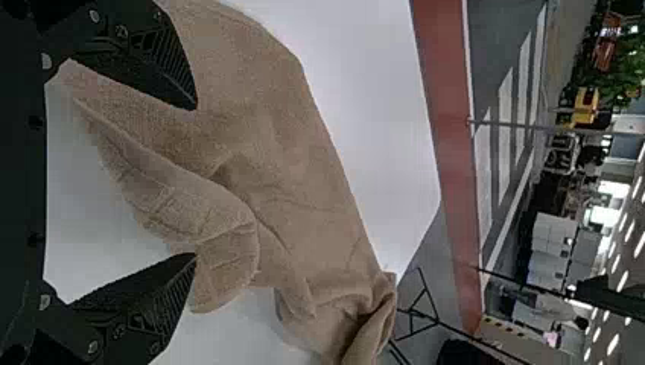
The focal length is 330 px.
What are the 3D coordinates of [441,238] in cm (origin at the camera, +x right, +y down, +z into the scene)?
(125.4, 59.8, 345.7)

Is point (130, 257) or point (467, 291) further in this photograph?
point (467, 291)

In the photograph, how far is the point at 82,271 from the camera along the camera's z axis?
235 mm

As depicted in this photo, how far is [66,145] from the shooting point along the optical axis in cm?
21.2

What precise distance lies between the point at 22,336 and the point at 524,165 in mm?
7363

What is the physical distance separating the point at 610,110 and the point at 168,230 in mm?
10174

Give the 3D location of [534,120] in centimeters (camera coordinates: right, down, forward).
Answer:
(410.6, -116.9, 632.7)

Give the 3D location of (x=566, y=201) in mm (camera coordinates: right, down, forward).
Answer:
(5841, 487, 7810)

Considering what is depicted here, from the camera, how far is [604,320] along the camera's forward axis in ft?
21.216

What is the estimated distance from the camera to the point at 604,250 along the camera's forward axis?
7.228 m

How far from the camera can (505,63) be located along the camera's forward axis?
4.057 m

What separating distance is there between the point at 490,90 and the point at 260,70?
4.095 m

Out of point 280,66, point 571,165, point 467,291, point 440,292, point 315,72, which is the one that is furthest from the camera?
point 571,165

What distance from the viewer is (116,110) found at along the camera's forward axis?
222mm

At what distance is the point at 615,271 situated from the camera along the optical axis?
707.3 cm

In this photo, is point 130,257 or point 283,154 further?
point 283,154

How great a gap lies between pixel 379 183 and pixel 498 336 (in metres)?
6.105

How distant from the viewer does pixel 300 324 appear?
43.7 centimetres

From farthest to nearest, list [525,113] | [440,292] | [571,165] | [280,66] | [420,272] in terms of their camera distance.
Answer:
[571,165], [525,113], [440,292], [420,272], [280,66]

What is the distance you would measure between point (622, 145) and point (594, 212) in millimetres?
1686

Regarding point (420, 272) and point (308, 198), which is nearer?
point (308, 198)

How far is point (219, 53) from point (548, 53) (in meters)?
7.377

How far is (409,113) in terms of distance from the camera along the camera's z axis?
566 mm
